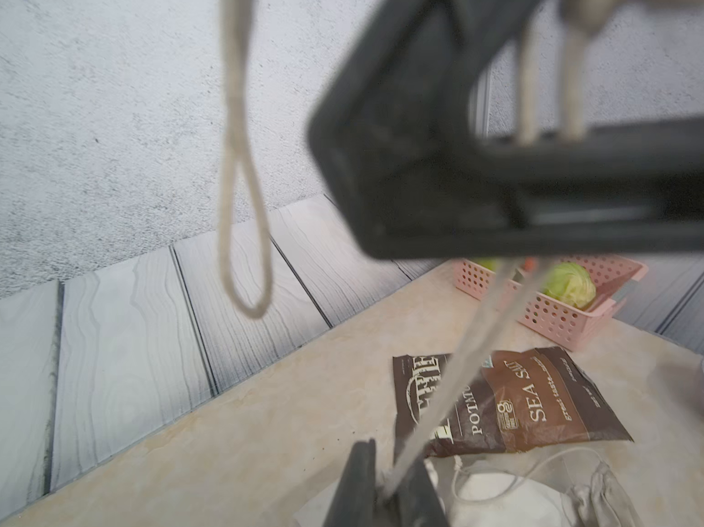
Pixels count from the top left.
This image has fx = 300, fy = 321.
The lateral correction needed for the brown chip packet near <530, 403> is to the right.
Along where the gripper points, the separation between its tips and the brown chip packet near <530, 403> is 21.7 cm.
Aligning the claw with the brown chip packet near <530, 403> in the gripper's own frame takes 19.7 cm to the right and 22.2 cm down.
